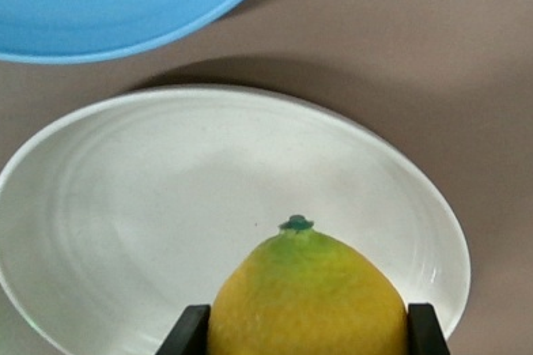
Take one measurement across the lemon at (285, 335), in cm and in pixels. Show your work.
True size ~ 5.0 cm
Edge pixels: (208, 335), (405, 335)
Apparent size = 405 - 208 = 197 px
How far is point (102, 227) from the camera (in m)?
0.219
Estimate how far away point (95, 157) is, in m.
0.196
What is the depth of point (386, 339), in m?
0.130
